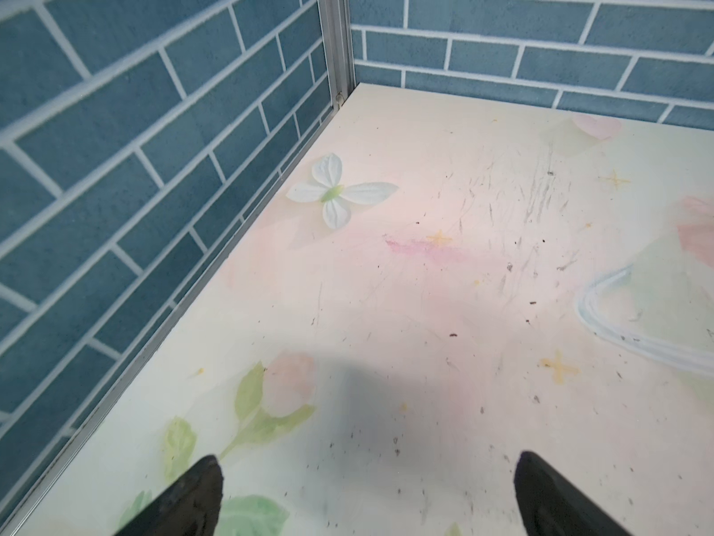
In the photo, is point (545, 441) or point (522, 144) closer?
point (545, 441)

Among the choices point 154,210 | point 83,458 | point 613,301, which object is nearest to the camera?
point 83,458

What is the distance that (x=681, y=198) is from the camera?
0.285m

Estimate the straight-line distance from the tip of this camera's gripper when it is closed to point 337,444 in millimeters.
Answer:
110

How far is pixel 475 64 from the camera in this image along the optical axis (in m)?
0.423

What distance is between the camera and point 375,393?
0.204m

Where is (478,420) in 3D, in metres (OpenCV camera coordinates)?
(0.080, 0.094, 0.188)

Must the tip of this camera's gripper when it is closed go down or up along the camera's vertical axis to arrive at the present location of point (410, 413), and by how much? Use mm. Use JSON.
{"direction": "down", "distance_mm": 34}

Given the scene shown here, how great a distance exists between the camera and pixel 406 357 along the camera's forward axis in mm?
217

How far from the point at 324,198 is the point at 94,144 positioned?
0.185 m

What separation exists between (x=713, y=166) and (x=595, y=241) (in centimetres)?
17.4

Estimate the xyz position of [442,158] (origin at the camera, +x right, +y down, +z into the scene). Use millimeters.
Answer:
(97, -114, 349)

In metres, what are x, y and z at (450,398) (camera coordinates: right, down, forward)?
(0.064, 0.084, 0.197)

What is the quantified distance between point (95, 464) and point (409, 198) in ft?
1.047

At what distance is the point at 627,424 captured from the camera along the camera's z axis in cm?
17.8

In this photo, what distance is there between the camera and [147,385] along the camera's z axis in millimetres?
222

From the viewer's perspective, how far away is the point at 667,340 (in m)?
0.207

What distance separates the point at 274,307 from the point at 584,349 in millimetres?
240

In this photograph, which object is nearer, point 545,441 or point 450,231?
point 545,441

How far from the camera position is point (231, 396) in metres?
0.213

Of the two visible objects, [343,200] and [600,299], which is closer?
[600,299]

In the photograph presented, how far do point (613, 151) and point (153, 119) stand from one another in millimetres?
462

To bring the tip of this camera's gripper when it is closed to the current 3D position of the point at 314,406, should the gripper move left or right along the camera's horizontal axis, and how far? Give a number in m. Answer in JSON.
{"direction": "left", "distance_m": 0.032}

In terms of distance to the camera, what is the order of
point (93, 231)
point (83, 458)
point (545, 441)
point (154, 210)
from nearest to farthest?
1. point (545, 441)
2. point (83, 458)
3. point (93, 231)
4. point (154, 210)

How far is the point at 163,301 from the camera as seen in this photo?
1.029 ft

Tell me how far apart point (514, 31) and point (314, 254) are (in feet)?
1.186

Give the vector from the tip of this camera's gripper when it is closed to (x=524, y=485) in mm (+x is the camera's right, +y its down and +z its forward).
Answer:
(44, -2, -12)
